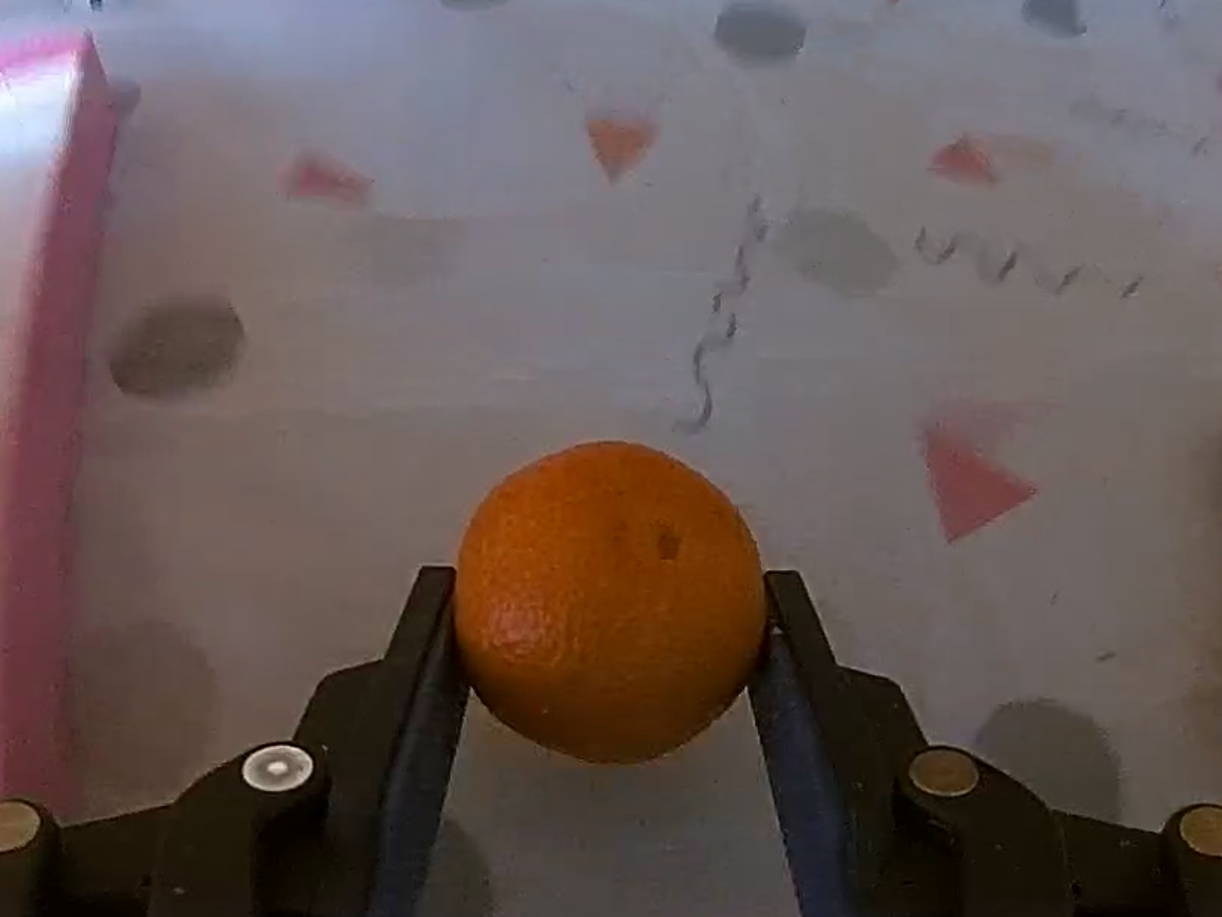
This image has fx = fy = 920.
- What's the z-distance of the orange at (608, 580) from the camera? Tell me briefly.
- Estimated at 9.5 centimetres.
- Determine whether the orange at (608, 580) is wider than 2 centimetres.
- Yes.
